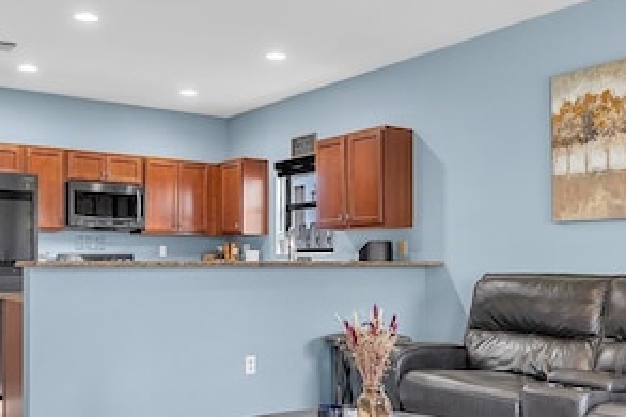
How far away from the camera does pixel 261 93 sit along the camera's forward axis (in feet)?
22.3

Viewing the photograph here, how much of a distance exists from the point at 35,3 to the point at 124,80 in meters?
1.86

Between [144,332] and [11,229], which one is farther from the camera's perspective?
[11,229]

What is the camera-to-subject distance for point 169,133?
7462 millimetres

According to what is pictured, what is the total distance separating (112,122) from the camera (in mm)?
7048

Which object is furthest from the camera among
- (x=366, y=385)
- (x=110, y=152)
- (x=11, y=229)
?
(x=110, y=152)

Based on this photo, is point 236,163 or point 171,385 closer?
point 171,385

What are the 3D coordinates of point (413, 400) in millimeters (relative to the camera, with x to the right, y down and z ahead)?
(558, 1085, 3951)

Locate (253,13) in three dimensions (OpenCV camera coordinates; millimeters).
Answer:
(-391, -1219, 4639)

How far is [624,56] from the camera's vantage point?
4.37m

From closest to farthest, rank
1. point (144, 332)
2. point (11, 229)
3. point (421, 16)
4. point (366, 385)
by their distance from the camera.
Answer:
1. point (366, 385)
2. point (144, 332)
3. point (421, 16)
4. point (11, 229)

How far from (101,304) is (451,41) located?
313 cm

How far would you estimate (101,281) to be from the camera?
12.7ft

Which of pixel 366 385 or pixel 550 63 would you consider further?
pixel 550 63

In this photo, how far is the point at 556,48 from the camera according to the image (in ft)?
15.5

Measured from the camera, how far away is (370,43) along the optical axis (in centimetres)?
533

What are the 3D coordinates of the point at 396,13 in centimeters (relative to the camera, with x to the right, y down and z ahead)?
(52, -122, 470)

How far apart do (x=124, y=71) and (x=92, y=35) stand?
96 centimetres

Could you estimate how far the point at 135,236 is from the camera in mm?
7259

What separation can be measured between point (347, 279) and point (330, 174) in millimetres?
1290

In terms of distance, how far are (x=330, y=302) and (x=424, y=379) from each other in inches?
42.7

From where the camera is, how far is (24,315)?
3.69m

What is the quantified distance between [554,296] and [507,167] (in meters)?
1.12
